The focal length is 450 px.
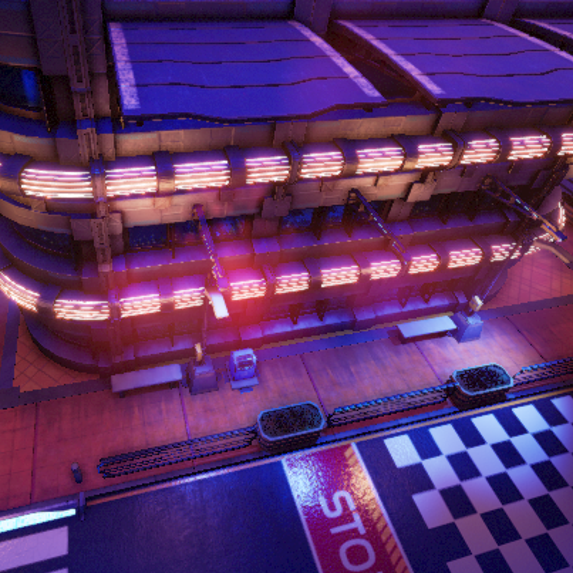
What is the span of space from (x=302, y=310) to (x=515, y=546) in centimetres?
969

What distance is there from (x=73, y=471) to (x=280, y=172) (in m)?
10.7

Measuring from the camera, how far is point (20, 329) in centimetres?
1742

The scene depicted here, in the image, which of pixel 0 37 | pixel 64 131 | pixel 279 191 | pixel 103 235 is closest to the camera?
pixel 0 37

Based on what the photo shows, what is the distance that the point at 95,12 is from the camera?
7863mm

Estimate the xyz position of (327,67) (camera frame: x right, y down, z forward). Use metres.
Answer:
(0.70, -3.81, 7.58)

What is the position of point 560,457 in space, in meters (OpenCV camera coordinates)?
(9.37, 5.70, 18.71)

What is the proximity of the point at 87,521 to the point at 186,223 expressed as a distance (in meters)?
9.37

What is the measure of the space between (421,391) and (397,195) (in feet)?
23.2

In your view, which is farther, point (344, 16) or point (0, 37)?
point (344, 16)

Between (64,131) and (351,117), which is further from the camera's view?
(351,117)

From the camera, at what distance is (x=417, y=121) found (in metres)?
13.2

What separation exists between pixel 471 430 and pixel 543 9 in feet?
45.8

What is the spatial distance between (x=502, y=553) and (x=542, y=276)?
13.8 meters

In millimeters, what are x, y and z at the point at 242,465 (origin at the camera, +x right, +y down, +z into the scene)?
(-1604, 5784, 16105)

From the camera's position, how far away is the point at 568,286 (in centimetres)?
2483

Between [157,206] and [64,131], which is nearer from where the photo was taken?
[64,131]

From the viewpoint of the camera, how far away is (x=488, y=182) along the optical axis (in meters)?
16.1

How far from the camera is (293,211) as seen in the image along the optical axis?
15109mm

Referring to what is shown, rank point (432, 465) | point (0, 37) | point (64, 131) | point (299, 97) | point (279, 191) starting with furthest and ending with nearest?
point (432, 465) → point (279, 191) → point (64, 131) → point (0, 37) → point (299, 97)

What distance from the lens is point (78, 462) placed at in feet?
48.7

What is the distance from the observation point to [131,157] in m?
10.6

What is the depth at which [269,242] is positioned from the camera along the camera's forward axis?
1511 cm
